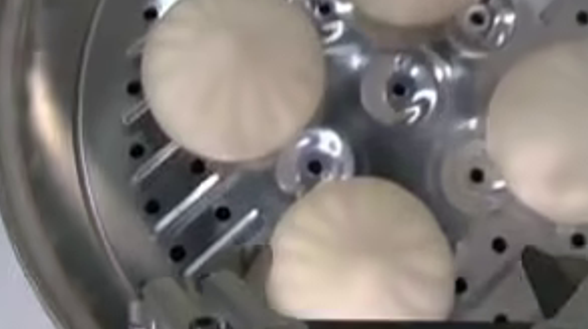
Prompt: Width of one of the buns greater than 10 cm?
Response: no

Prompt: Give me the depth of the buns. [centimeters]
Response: 26.3

